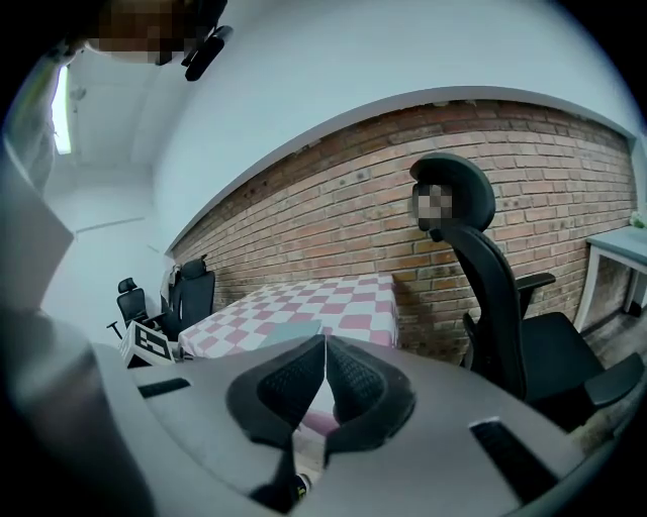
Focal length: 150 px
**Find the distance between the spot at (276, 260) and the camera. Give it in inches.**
about 36.3 in

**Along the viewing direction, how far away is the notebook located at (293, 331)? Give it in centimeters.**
about 37.4 cm

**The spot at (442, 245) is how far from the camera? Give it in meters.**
about 0.541 m

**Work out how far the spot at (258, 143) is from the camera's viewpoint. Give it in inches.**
about 24.6 in

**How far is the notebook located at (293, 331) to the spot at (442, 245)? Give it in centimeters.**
about 63.9 cm

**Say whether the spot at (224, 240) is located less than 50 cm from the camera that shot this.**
no

